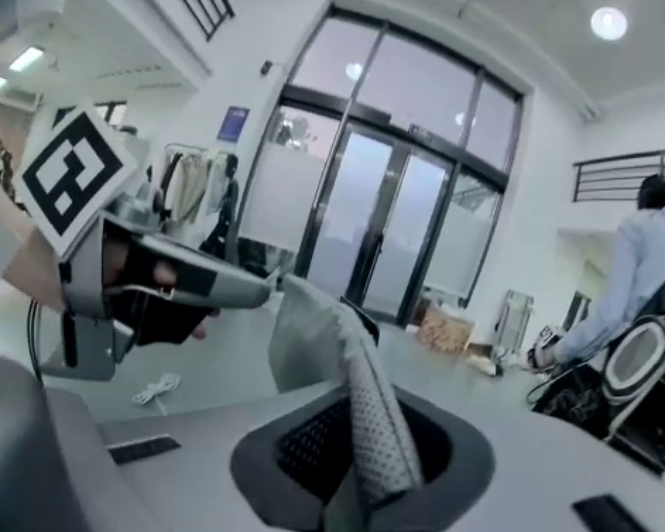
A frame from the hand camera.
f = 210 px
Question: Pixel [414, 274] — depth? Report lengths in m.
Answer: 2.949

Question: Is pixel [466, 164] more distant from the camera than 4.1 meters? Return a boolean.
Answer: false

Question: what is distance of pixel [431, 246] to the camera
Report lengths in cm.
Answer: 282.3

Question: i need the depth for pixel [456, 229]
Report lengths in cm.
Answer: 284.0

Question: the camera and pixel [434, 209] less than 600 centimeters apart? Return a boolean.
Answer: true

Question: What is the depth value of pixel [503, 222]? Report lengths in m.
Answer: 2.595

